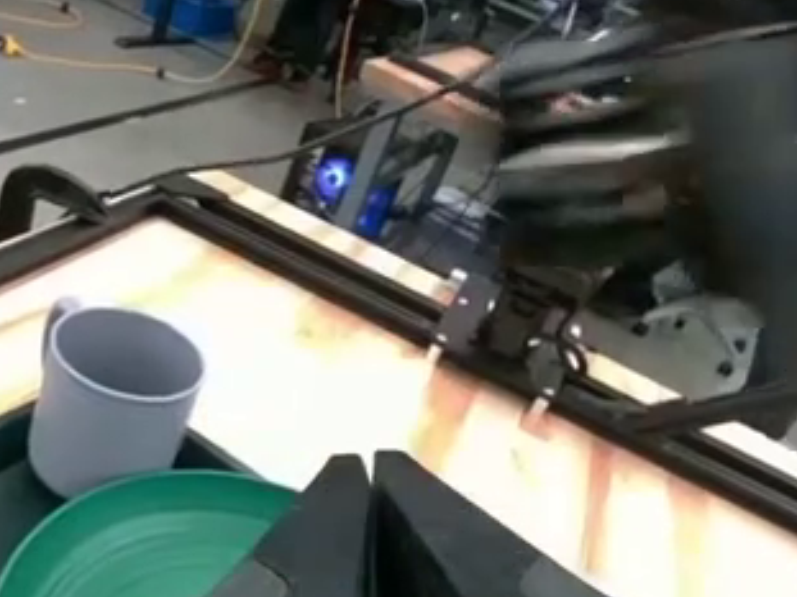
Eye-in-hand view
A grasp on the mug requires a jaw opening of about 8.3 cm.
